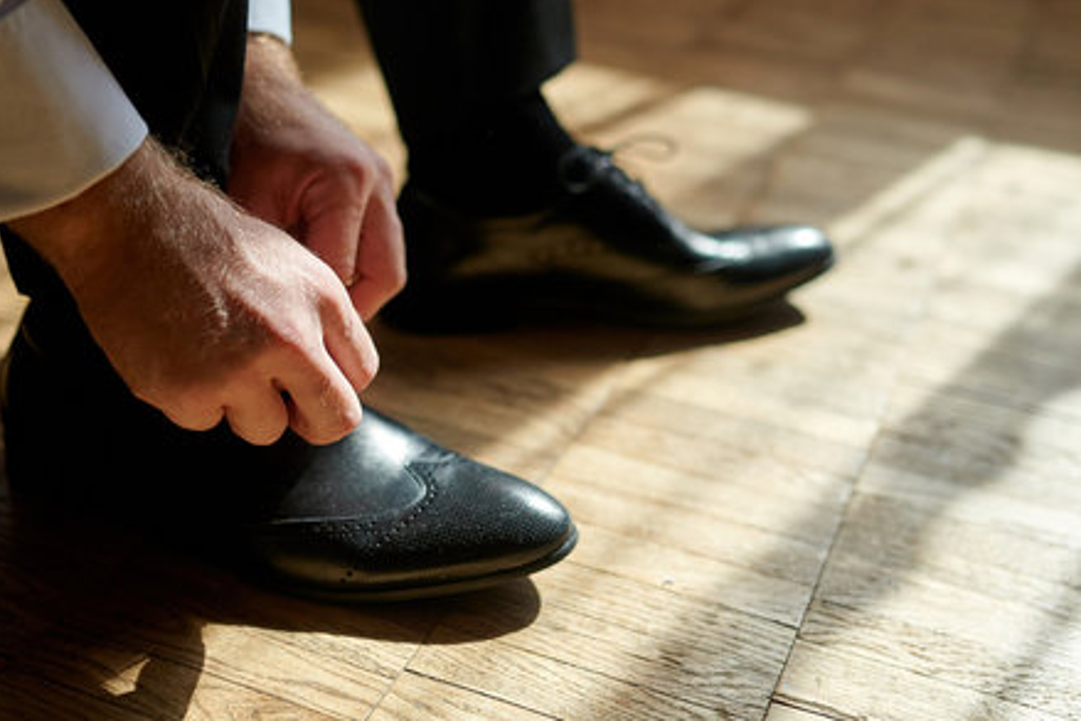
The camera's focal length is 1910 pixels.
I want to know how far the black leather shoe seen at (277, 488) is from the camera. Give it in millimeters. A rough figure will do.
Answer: Looks like 899 millimeters.
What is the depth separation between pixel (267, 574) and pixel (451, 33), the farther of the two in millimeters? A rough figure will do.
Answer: Close to 173 millimeters.
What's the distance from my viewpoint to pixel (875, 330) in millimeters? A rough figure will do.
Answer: The camera is 1153 millimeters from pixel (875, 330).
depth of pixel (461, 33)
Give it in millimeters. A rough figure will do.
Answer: I'd estimate 1069 millimeters.
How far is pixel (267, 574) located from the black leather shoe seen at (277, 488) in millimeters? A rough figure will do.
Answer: Straight line: 41 millimeters.
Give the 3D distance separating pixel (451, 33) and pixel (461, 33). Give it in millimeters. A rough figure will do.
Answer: They're about 6 millimeters apart.
